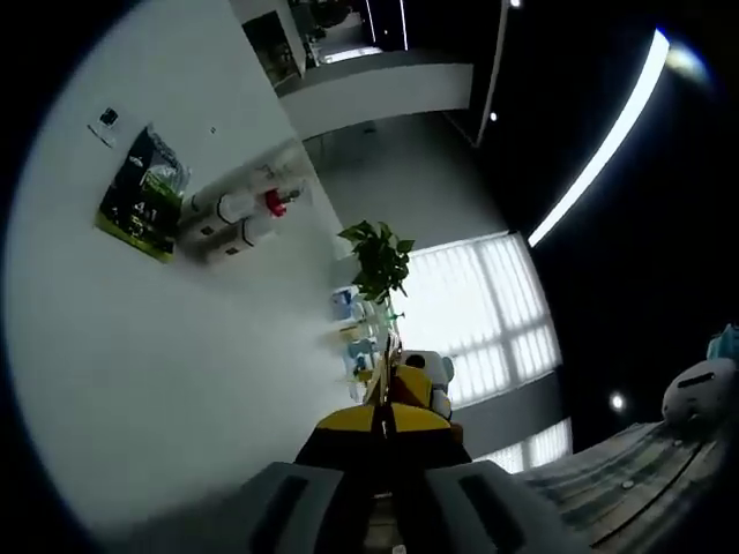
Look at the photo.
Operator: depth of pixel x=531, y=255
Tell me briefly.
Robot: From where the picture was taken, pixel x=531, y=255 is about 2.46 metres away.
Operator: I'm checking: pixel x=501, y=442 further than 4.8 metres from the camera? Answer yes or no.
Robot: No
Operator: Please report the distance between the lens and pixel x=411, y=210. Tell me briefly.
Robot: The depth of pixel x=411, y=210 is 2.66 metres.
Operator: quick q: pixel x=374, y=182 under 5 metres from the cam? Answer yes or no.
Robot: Yes
Operator: distance camera pixel x=246, y=203
Tell me briefly.
Robot: In this image, the depth of pixel x=246, y=203 is roughly 0.22 metres.
